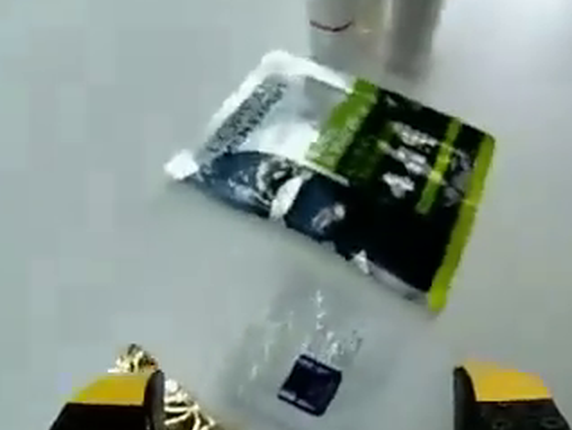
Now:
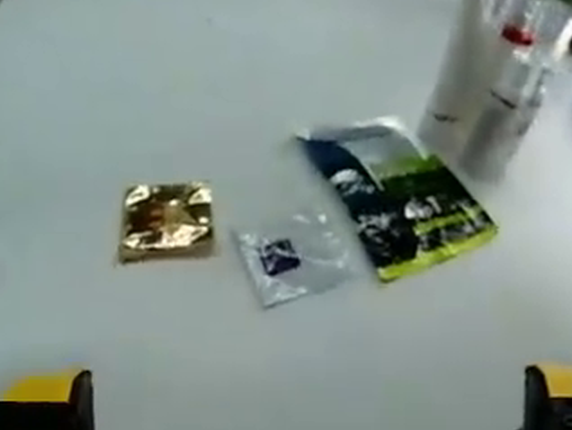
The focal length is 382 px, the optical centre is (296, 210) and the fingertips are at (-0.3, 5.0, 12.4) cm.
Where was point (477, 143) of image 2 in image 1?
[406, 35]
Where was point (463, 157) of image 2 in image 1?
[391, 61]
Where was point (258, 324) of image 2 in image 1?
out of view
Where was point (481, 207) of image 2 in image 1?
[453, 118]
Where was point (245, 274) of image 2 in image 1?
out of view
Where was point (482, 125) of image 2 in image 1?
[405, 10]
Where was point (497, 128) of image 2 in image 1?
[431, 7]
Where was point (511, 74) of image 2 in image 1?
out of view
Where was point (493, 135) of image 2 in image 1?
[430, 17]
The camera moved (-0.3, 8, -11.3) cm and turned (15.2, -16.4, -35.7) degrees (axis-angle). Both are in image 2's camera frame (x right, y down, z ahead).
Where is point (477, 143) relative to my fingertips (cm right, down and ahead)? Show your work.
In image 1: (406, 35)
Lens distortion: noticeable, but triangulation still works here
Corrected for the turn = (406, 35) rotated by (-15.2, 16.4, 35.7) degrees = (585, 262)
Shift in y = 262 − 143 = 119 px
Pixels from centre = 262 − 210 = 52 px
Depth = (focal length × move down − pixels from centre × move ahead) ÷ shift = (382 × 8 − 52 × (-11.3)) ÷ 119 = (3056 − (-587.6)) ÷ 119 = 3643.6 ÷ 119 = 30.6 cm
Right of the camera ≈ 15.9 cm
Down from the camera ≈ -6.0 cm
From the fingertips = (right, down, depth) − fingertips = (15.9, -6.0, 30.6) − (-0.3, 5.0, 12.4) = (16.2, -11.0, 18.2) cm
If I closed now, would that point be between the fingertips? no
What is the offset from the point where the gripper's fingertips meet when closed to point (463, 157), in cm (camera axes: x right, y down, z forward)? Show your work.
In image 1: (391, 61)
Lens distortion: noticeable, but triangulation still works here
Corrected for the turn = (391, 61) rotated by (-15.2, 16.4, 35.7) degrees = (554, 276)
Shift in y = 276 − 157 = 119 px
Pixels from centre = 276 − 210 = 66 px
Depth = (focal length × move down − pixels from centre × move ahead) ÷ shift = (382 × 8 − 66 × (-11.3)) ÷ 119 = (3056 − (-745.8)) ÷ 119 = 3801.8 ÷ 119 = 31.9 cm
Right of the camera ≈ 15.1 cm
Down from the camera ≈ -4.8 cm
From the fingertips = (right, down, depth) − fingertips = (15.1, -4.8, 31.9) − (-0.3, 5.0, 12.4) = (15.4, -9.8, 19.5) cm
If I closed now, would that point be between the fingertips? no
